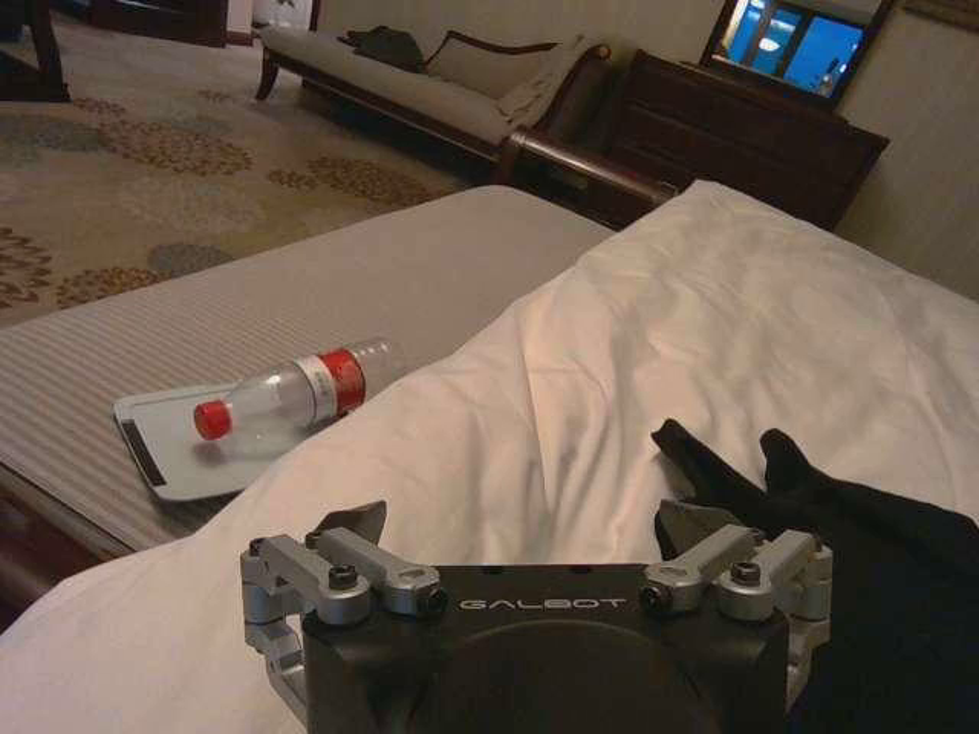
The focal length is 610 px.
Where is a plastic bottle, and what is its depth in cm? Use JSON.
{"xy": [269, 412], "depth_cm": 54.0}
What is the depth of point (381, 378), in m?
0.61
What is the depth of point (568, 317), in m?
0.57
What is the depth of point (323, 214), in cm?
219.7
